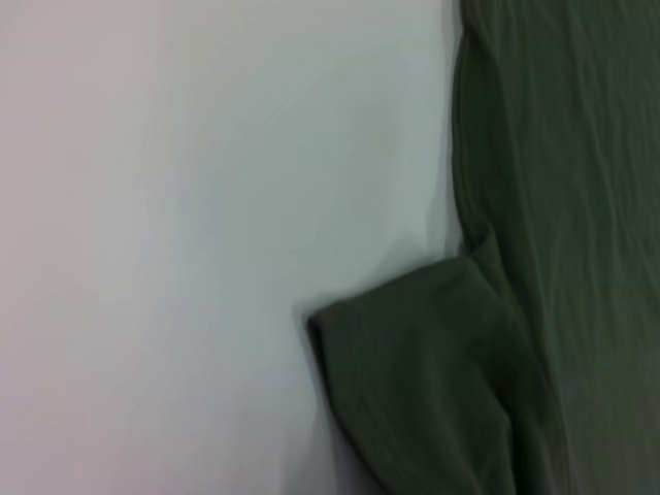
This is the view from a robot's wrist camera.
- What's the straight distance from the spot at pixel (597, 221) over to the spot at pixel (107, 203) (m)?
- 0.292 metres
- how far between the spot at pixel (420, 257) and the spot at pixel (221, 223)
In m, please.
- 0.093 metres
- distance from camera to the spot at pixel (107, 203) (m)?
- 0.169 metres
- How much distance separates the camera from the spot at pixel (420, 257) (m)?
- 0.252 metres
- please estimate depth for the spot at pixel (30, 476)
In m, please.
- 0.141 metres
